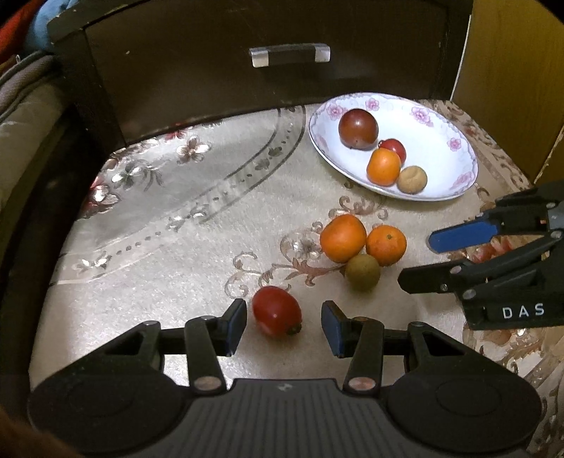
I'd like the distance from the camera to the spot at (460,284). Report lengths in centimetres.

11.6

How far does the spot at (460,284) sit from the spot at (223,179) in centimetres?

22.1

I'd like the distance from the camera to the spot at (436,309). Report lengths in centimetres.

16.9

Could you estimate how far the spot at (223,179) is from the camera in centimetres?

24.9

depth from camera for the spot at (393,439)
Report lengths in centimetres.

3.9

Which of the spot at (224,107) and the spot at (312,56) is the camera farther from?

spot at (224,107)

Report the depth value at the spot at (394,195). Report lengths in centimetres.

19.1

